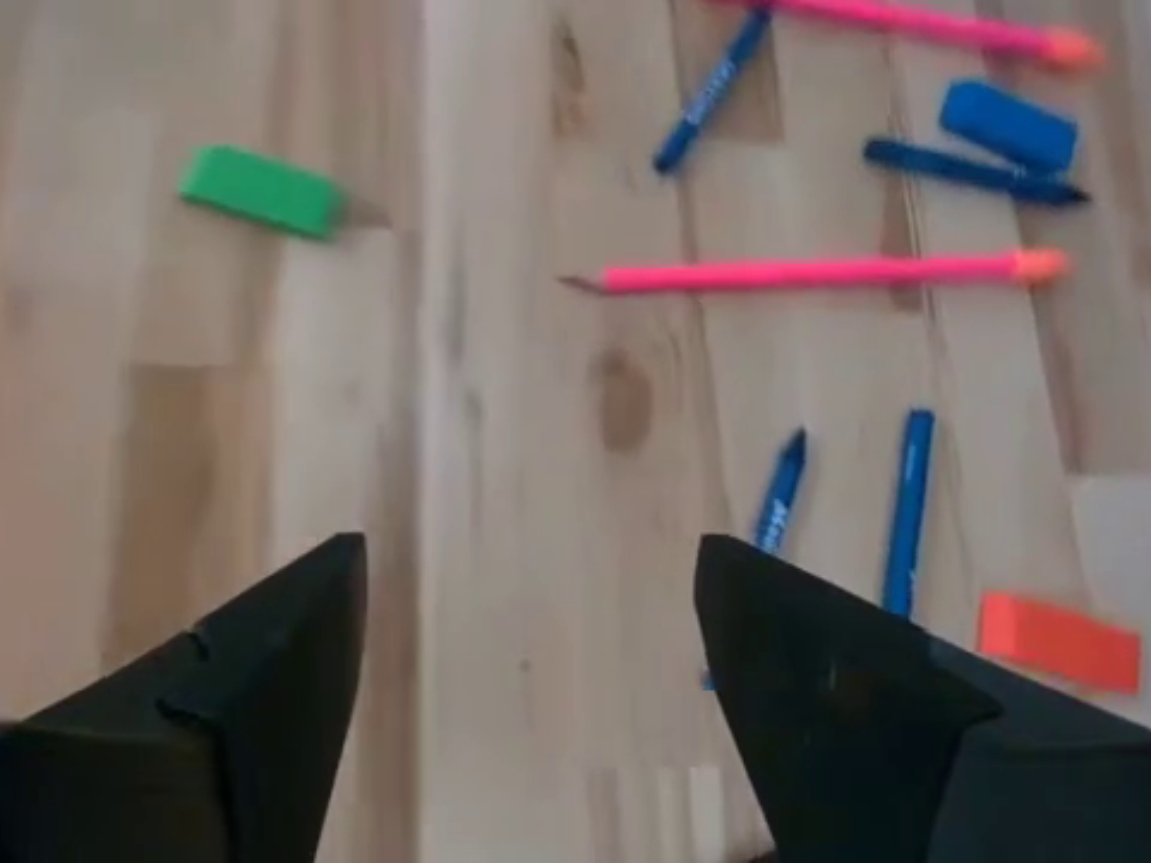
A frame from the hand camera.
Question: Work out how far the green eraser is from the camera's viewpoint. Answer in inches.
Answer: 9.8 inches

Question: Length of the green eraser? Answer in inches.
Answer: 2.0 inches

